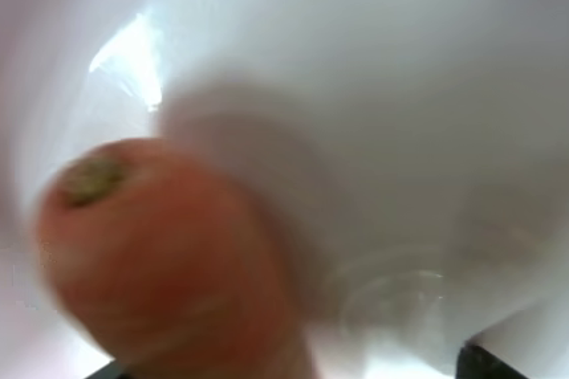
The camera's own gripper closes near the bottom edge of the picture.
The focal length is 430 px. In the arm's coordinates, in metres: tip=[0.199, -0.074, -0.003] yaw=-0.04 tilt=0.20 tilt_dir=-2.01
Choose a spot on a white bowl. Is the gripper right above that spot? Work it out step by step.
White bowl: at (504, 143)
Where the gripper would land: (308, 362)
Error right in the image ≈ 0.029 m
Error up in the image ≈ 0.053 m
Image right, in the arm's axes = (cos(yaw), sin(yaw)) = (cos(-0.04), sin(-0.04)) = (0.999, -0.040)
Image up, in the arm's axes = (-sin(yaw), cos(yaw)) = (0.040, 0.999)
Move = error right * image right + error up * image up = 0.029 * (0.999, -0.040) + 0.053 * (0.040, 0.999) = (0.031, 0.052) m
New position = tip + move = (0.199, -0.074) + (0.031, 0.052) = (0.230, -0.022) m
Distance to move = sqrt(0.031^2 + 0.052^2) = 0.061 m
Lined up (within 0.02 m)? 0.061 >= 0.02, so no
